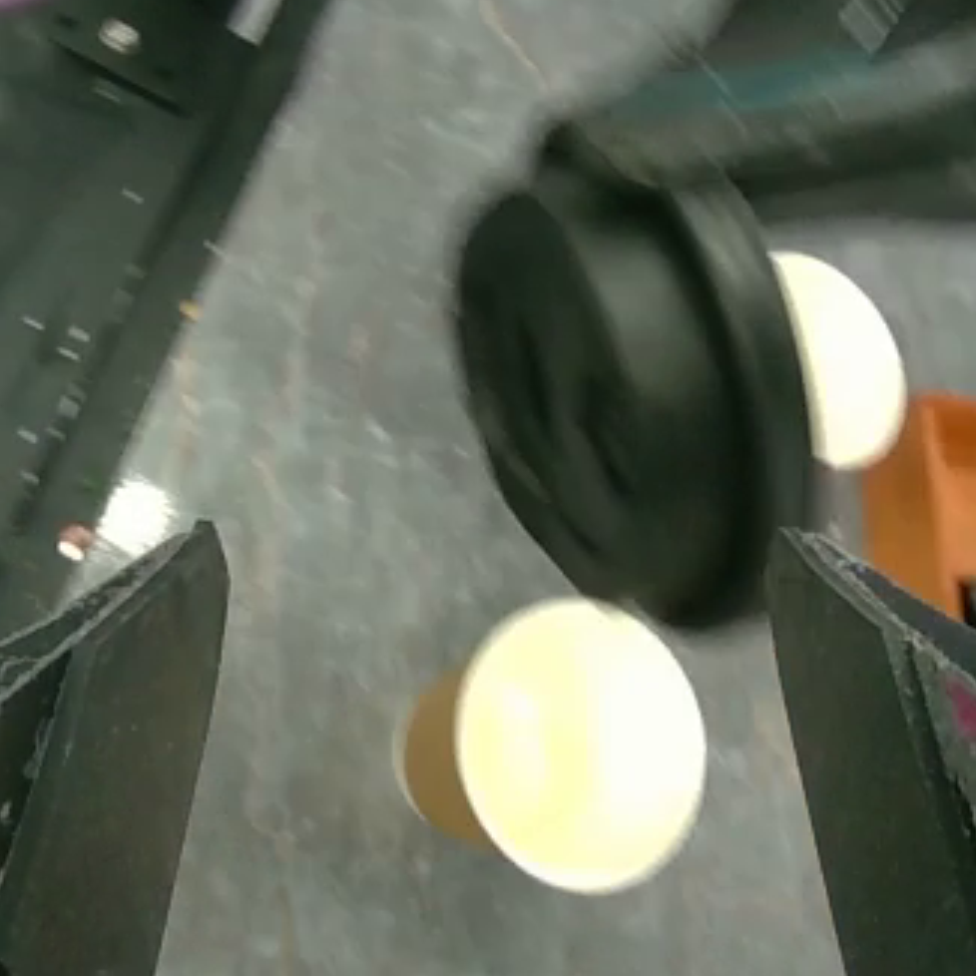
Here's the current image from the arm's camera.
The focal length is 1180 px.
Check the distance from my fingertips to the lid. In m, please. approx 0.028 meters
